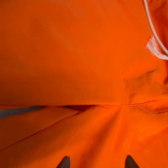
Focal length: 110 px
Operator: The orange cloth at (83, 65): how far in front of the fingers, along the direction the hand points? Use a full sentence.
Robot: The orange cloth at (83, 65) lies ahead of the gripper tips, along the gripper axis, by 10.8 centimeters.
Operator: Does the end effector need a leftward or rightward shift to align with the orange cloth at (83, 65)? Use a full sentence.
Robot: Measured against the claw, the orange cloth at (83, 65) lies left.
